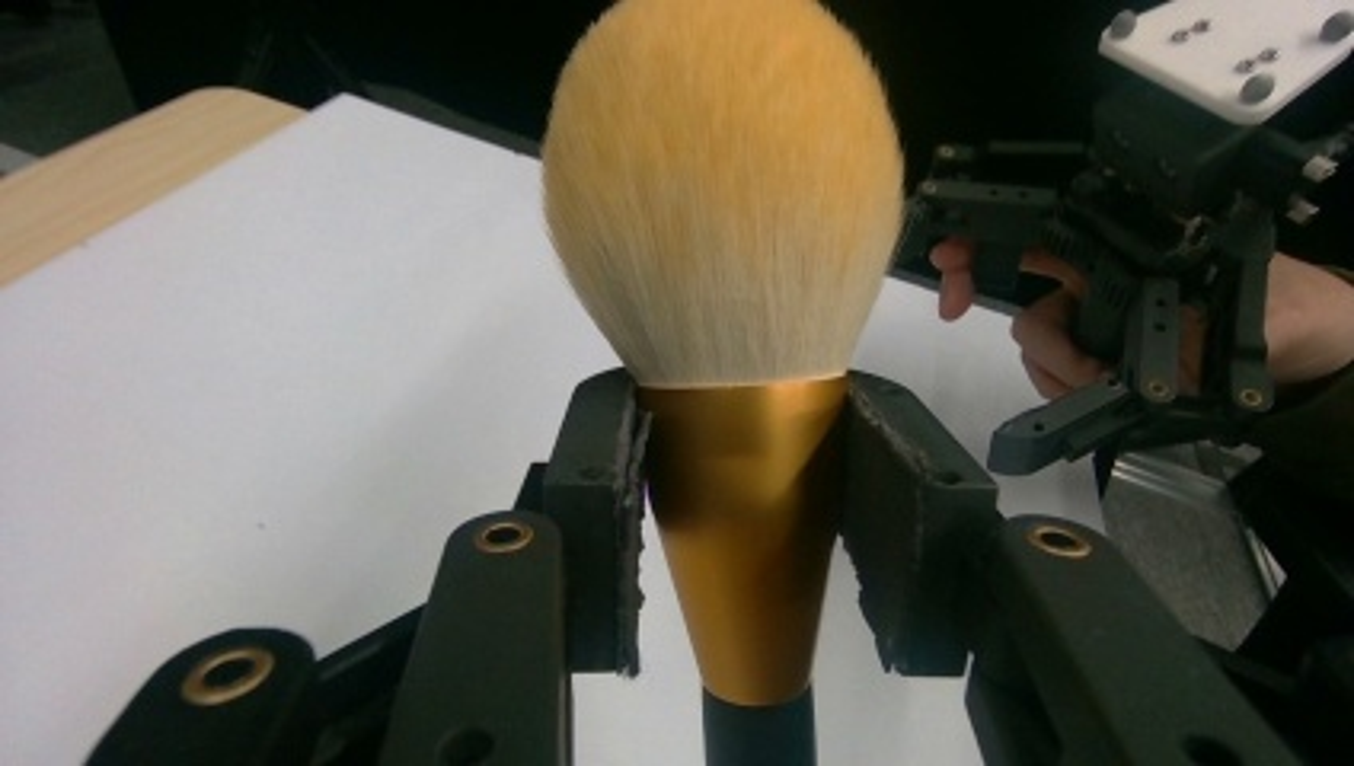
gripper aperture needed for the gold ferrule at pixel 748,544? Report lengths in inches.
0.8 inches.

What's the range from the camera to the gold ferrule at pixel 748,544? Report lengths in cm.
8.4 centimetres.

